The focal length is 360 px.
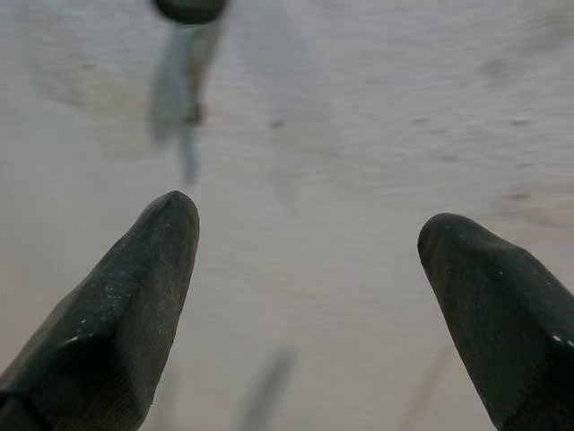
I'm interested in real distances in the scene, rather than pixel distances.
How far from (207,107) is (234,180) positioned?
0.135ft

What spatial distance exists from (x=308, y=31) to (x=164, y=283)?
120mm

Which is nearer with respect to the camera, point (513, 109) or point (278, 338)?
point (513, 109)

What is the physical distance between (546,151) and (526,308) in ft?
0.343

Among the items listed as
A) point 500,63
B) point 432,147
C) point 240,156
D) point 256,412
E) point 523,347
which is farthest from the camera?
point 256,412

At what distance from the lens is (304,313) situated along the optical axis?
9.39 inches

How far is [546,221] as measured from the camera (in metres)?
0.152

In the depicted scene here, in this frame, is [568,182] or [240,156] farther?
[240,156]

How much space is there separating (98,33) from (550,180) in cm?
21.9

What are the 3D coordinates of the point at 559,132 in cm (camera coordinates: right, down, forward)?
(10.0, -3.0, 13.3)

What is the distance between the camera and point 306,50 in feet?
0.498

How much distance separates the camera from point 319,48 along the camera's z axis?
14.9 centimetres

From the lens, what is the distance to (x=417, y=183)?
0.165 m

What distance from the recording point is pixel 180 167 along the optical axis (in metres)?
0.211

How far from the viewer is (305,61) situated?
15.4 centimetres

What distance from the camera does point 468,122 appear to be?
0.469 feet

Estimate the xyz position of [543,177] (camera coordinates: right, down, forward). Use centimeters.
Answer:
(10.2, -1.4, 14.4)

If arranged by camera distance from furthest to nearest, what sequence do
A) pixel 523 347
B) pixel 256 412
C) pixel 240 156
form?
pixel 256 412 > pixel 240 156 > pixel 523 347

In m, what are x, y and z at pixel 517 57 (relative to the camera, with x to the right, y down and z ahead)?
(0.080, -0.054, 0.126)

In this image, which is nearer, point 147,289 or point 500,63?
point 147,289

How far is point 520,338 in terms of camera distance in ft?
0.205

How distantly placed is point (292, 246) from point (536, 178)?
0.122m

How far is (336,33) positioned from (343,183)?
0.067 meters
